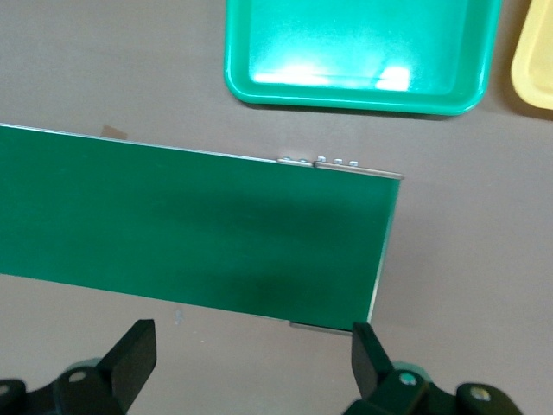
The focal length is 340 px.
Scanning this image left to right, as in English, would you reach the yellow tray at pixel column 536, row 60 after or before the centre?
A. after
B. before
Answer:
A. after
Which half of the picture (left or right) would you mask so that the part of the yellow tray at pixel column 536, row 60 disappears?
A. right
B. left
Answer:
A. right
